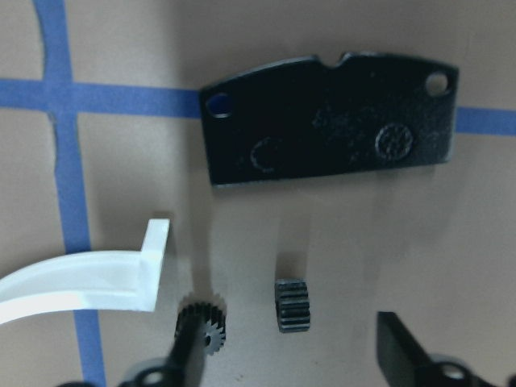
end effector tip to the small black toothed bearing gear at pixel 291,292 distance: 2 cm
